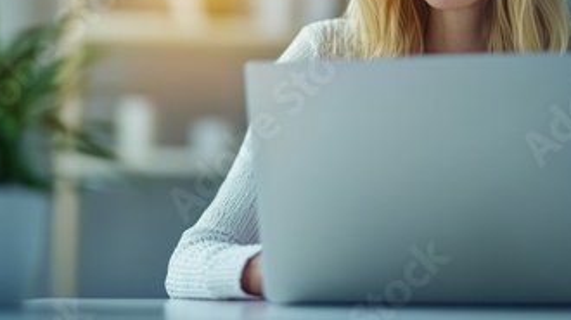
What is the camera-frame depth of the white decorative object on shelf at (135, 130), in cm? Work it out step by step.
Edge pixels: (135, 94), (135, 165)
Real size across the line of sight ≈ 20.0 cm
Size in the image = 165 − 94 = 71 px
Focal length ≈ 1220 px
Distance = focal length × real size ÷ size in the image = 1220 × 20.0 ÷ 71 = 343.7 cm
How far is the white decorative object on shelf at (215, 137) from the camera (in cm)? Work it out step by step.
Edge pixels: (188, 137), (235, 137)
Real size across the line of sight ≈ 13.6 cm
Size in the image = 235 − 188 = 47 px
Distance = focal length × real size ÷ size in the image = 1220 × 13.6 ÷ 47 = 353.0 cm
